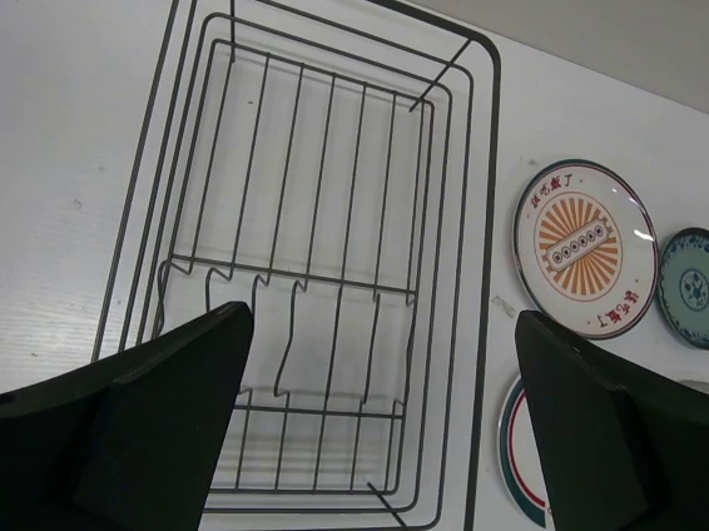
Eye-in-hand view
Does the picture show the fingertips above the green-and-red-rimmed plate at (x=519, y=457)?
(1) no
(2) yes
(2) yes
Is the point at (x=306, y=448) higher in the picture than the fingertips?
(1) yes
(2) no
(2) no
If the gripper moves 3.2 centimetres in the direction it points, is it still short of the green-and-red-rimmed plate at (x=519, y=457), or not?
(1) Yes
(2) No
(1) Yes
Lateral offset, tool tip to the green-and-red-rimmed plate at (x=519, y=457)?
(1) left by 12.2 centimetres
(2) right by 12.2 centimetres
(2) right by 12.2 centimetres
